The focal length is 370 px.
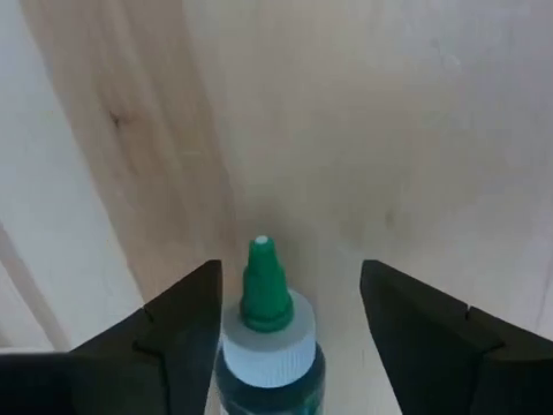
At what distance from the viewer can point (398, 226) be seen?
0.370ft

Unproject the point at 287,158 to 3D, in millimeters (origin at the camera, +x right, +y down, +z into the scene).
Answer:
(3, -13, 103)

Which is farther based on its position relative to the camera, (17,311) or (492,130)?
(17,311)

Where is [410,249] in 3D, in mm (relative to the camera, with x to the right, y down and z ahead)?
(41, 13, 117)

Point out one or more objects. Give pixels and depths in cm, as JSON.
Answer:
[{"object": "cap", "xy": [264, 283], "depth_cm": 9.7}, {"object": "green-capped bottle", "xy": [267, 336], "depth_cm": 9.7}]

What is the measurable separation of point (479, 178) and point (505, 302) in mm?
48

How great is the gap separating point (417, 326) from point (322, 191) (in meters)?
0.04

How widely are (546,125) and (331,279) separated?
2.83 inches

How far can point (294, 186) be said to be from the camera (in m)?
0.11

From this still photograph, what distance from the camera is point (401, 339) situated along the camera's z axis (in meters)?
0.08

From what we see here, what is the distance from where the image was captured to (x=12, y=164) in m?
0.10

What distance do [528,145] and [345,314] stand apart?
7.3 cm

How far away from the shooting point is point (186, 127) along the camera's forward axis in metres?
0.10

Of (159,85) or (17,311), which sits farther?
(17,311)

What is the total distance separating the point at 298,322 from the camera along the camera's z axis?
10.0 cm

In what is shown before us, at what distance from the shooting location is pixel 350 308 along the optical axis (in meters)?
0.13

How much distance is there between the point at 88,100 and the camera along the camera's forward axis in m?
0.10
